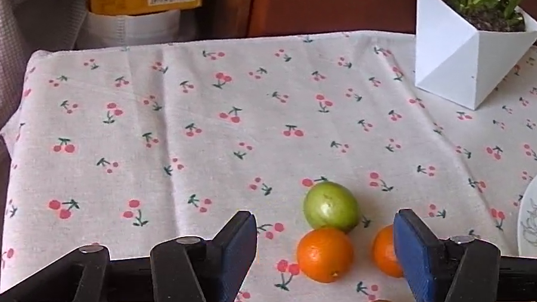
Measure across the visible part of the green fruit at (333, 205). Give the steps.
Actual size ≈ 3.0 cm
Opposite edges: (303, 203), (358, 208)
Size in pixels = √((358 - 303)² + (208 - 203)²) = 55 px
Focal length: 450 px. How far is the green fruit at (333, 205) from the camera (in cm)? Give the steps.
Distance = focal length · actual size / size in pixels = 450 · 3.0 / 55 = 24.5 cm
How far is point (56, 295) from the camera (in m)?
0.072
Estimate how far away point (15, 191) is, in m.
0.209
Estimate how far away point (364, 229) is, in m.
0.259
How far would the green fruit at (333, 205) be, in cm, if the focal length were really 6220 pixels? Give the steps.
Distance = focal length · actual size / size in pixels = 6220 · 3.0 / 55 = 339.3 cm
